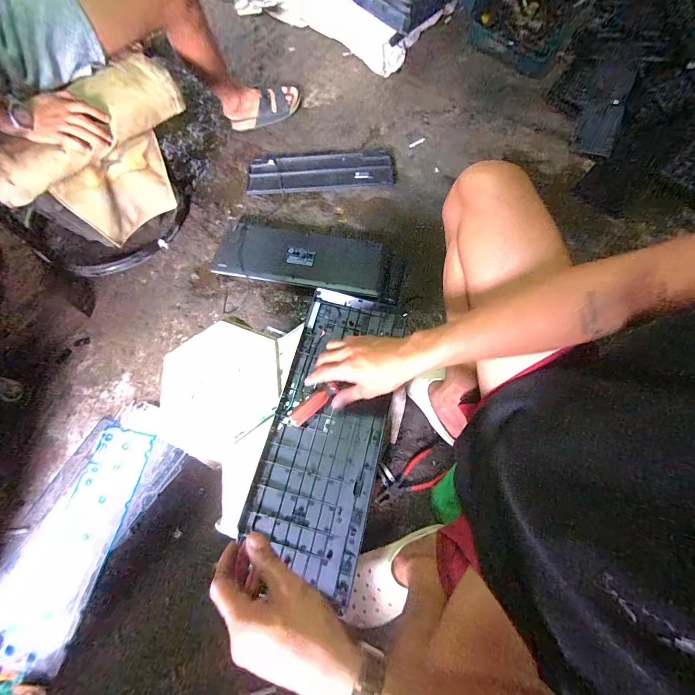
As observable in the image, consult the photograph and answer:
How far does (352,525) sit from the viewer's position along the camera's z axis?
1.531ft

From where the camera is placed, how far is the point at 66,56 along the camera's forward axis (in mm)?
639

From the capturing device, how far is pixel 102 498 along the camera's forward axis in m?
0.700

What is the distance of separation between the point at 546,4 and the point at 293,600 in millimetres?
1716

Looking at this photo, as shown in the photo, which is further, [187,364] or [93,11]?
[93,11]

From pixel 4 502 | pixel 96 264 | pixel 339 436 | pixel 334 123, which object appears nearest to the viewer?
pixel 339 436

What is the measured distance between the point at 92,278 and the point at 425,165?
995mm

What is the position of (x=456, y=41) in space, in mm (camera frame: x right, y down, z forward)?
(368, -1032, 1139)

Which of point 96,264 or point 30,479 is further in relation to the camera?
point 96,264

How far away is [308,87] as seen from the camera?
1.154m

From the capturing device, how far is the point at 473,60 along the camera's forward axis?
1.183 meters

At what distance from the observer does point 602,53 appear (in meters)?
1.203

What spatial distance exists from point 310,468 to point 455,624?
256mm

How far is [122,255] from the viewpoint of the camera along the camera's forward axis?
35.27 inches

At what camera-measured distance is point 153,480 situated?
2.348ft

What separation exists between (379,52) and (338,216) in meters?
0.598

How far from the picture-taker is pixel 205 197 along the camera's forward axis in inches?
40.64

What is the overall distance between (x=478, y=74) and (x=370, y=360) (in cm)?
133.5

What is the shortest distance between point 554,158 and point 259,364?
1102mm

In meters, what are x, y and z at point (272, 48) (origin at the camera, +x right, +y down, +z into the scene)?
(-0.266, -1.059, 1.197)

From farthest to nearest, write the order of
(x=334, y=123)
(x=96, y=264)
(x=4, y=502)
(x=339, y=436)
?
(x=334, y=123) > (x=96, y=264) > (x=4, y=502) > (x=339, y=436)

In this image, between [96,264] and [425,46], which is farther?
[425,46]

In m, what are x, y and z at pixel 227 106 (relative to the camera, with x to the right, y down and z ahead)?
(-0.373, -0.752, 1.055)
